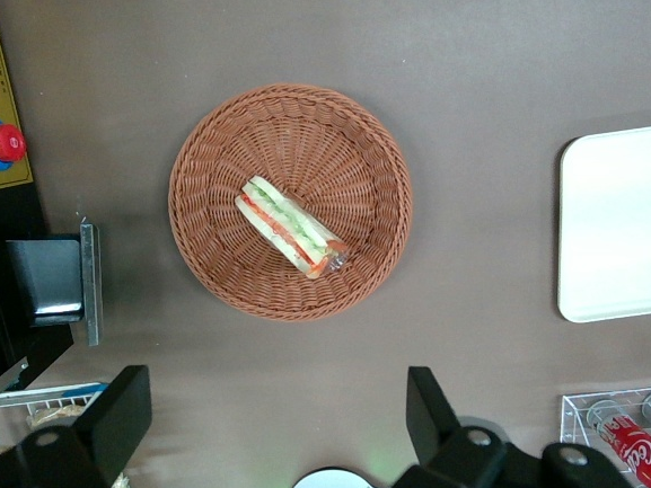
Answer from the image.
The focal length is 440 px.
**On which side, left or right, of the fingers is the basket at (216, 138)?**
left

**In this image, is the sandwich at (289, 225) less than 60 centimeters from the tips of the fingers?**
yes

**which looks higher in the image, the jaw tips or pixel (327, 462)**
the jaw tips

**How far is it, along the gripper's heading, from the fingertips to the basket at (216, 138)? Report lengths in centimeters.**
38.2 centimeters

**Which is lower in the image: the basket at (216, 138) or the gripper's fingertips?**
the gripper's fingertips

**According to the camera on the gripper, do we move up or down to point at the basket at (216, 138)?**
up

